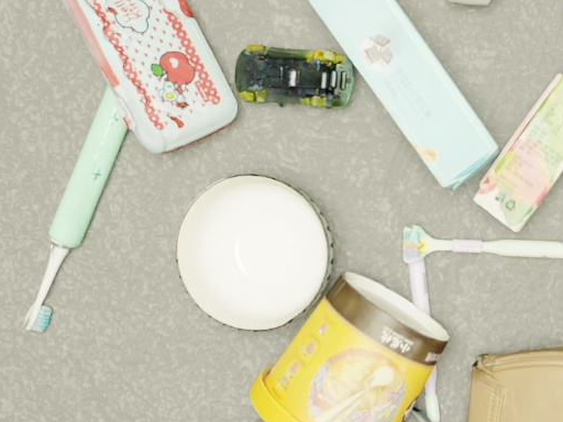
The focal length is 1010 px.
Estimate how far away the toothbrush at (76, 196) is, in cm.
79.6
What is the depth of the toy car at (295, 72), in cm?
76.2
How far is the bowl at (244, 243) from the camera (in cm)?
76.9
